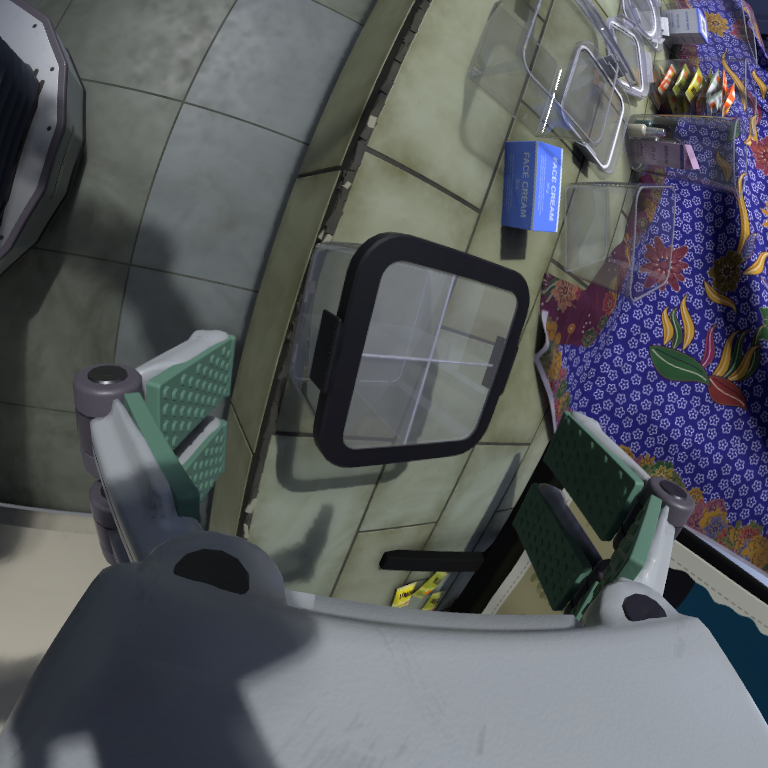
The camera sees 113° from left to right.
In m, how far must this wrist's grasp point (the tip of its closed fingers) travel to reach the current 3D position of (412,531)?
0.402

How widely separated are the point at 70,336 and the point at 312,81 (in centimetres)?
86.1

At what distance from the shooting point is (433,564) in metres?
0.493

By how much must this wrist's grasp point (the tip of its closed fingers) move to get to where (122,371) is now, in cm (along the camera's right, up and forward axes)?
(-5.7, 2.3, -5.8)

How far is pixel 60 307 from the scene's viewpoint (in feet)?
2.240

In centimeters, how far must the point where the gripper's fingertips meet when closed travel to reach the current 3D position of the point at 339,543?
34.3

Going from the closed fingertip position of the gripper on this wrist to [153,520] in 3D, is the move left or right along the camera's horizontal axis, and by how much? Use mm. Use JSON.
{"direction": "left", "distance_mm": 33}

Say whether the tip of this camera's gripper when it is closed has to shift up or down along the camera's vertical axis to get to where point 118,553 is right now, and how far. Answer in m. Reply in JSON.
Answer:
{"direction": "down", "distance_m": 0.017}

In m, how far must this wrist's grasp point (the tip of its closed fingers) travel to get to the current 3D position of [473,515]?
0.480

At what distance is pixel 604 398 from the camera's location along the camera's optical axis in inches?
21.66

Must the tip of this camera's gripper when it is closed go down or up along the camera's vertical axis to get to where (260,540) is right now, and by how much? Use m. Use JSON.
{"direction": "down", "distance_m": 0.139}

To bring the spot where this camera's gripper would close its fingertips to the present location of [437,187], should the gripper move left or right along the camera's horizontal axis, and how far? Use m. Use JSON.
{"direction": "right", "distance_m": 0.044}

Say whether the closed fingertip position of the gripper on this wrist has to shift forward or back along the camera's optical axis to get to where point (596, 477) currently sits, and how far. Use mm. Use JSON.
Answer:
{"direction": "back", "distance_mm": 28}

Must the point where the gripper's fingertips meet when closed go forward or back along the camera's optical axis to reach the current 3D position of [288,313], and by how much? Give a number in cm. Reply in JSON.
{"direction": "forward", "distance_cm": 17.9}

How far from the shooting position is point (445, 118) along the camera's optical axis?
277mm

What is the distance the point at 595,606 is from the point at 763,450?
642 millimetres

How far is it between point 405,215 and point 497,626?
1.016 ft

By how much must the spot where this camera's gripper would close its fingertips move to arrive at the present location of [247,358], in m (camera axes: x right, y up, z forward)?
(-0.143, 0.046, 0.258)

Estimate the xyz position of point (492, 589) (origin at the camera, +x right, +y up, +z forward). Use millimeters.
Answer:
(157, -298, 498)

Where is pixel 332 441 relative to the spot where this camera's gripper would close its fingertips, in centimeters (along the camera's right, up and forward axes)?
(-3.2, -1.3, 9.5)
